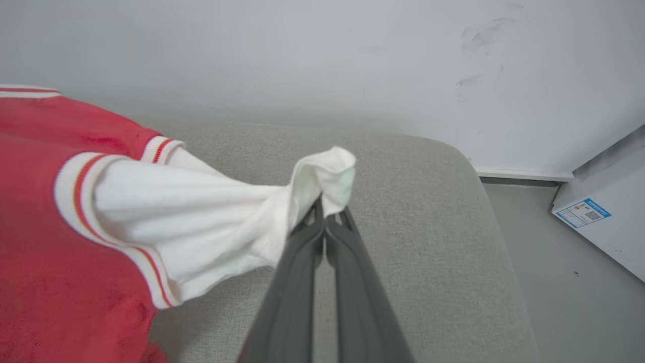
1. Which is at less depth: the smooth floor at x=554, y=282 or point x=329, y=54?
point x=329, y=54
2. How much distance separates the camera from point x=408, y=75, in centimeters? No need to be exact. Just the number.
49
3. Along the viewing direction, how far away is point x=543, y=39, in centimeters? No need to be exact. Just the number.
43
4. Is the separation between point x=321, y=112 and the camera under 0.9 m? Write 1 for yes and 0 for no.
1
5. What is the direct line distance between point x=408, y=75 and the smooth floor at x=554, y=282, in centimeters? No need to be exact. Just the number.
70
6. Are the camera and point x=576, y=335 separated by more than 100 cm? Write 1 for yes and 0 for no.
0
